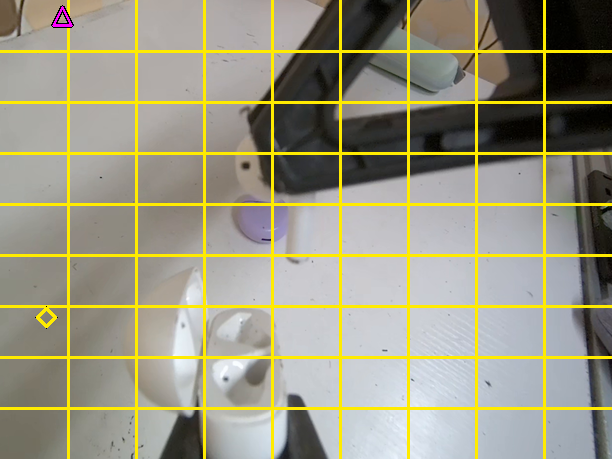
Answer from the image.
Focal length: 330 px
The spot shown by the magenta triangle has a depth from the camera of 436 millimetres.
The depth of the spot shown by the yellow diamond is 203 millimetres.
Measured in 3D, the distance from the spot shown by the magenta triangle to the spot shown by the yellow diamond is 468 millimetres.
